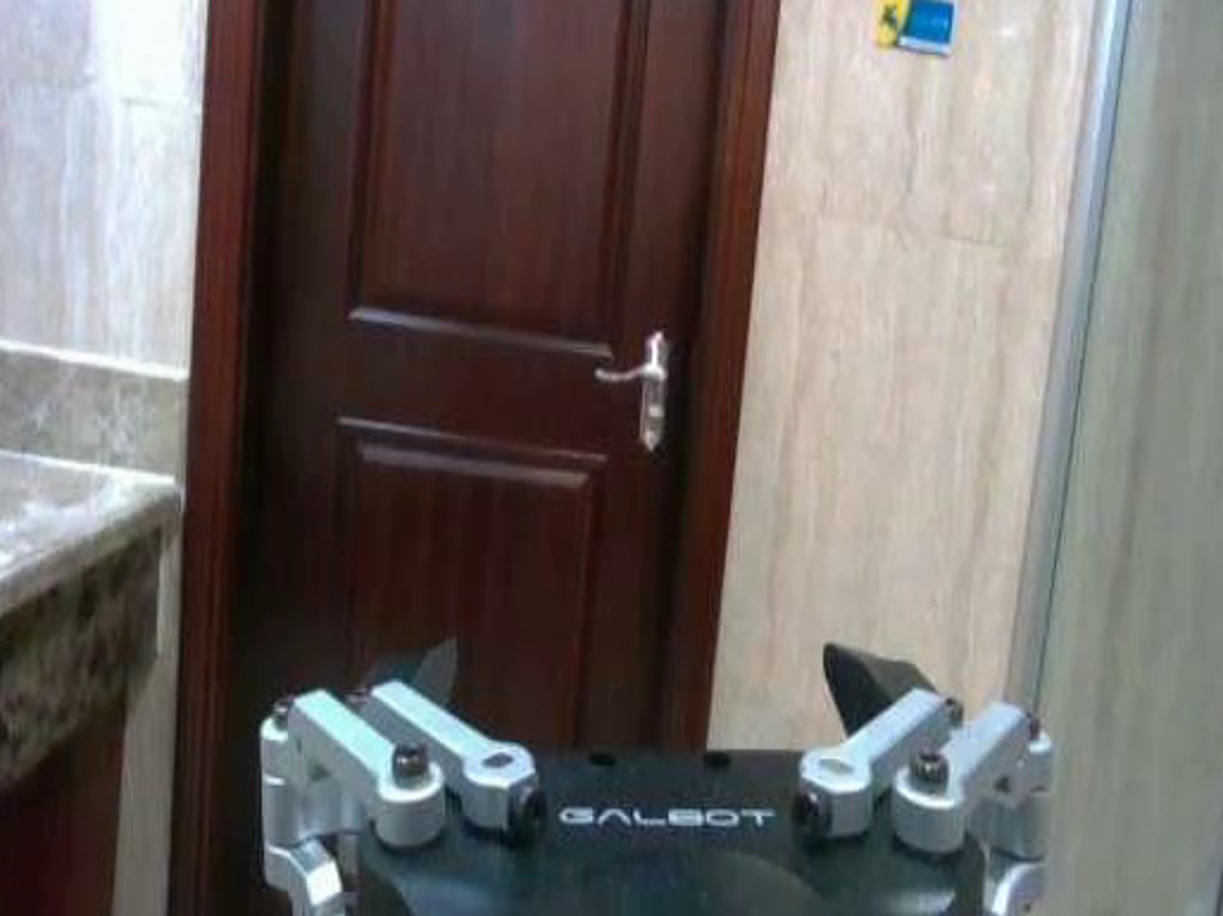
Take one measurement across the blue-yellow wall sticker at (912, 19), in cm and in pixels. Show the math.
Actual size: about 11.8 cm
Endpoints: (876, 14), (952, 25)
Size in the image = sqrt((952 - 876)^2 + (25 - 14)^2) = 77 px
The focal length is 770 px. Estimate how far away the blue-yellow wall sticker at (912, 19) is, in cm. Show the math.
Depth = focal length * actual size / size in the image = 770 * 11.8 / 77 = 118.0 cm
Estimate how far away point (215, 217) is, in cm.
109.7
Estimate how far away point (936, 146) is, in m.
1.184
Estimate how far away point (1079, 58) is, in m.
1.195
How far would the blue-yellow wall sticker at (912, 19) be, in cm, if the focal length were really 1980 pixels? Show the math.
Depth = focal length * actual size / size in the image = 1980 * 11.8 / 77 = 303.4 cm
